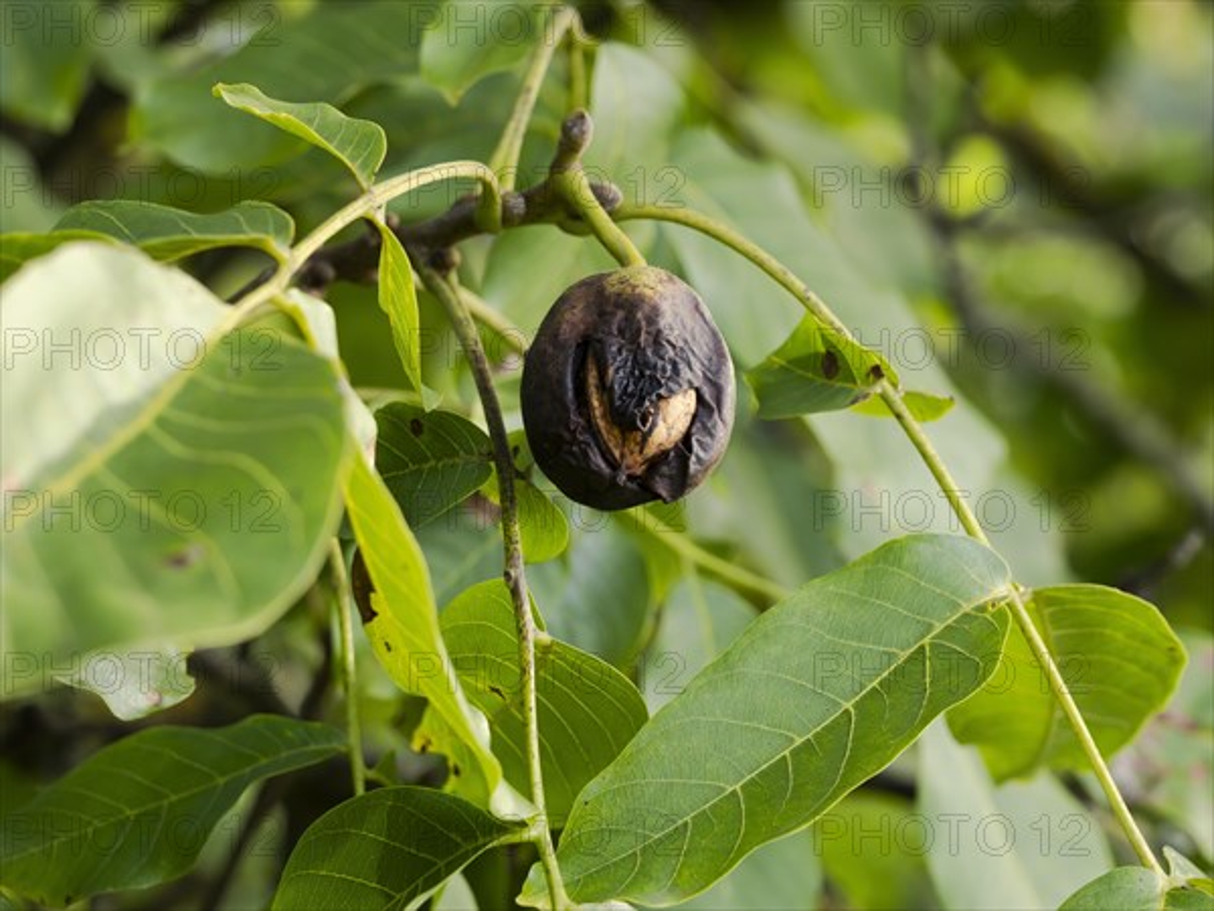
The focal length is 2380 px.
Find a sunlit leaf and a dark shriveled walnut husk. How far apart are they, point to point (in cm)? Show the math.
Sunlit leaf: pixel (790, 719), depth: about 44.5 cm
Dark shriveled walnut husk: pixel (628, 389), depth: about 44.4 cm
Gap in the image plane: about 6.9 cm
Depth gap = 44.5 - 44.4 = 0.1 cm
Total distance = sqrt(gap in the image plane^2 + depth gap^2) = sqrt(6.9^2 + 0.1^2) = 6.9 cm
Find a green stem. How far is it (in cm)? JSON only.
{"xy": [937, 474], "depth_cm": 47.5}
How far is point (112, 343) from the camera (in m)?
0.378
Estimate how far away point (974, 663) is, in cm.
45.1
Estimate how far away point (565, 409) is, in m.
0.447
